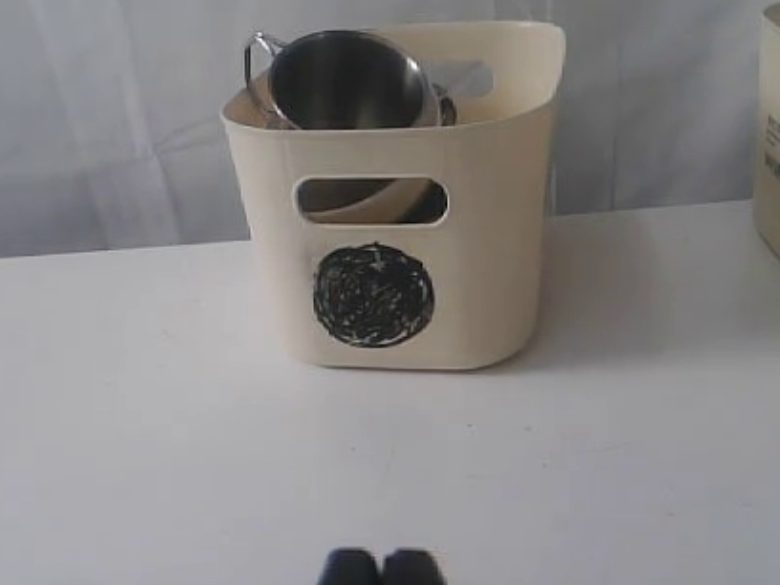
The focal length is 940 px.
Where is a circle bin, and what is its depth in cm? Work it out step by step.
Position in the image: (436, 295)
Endpoints: (241, 195), (543, 195)
Size in the image = 543 − 241 = 302 px
Actual size ≈ 15.7 cm
Depth = focal length × actual size / size in the image = 940 × 15.7 / 302 = 48.9 cm
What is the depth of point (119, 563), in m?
0.412
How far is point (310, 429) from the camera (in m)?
0.492
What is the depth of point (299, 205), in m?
0.480
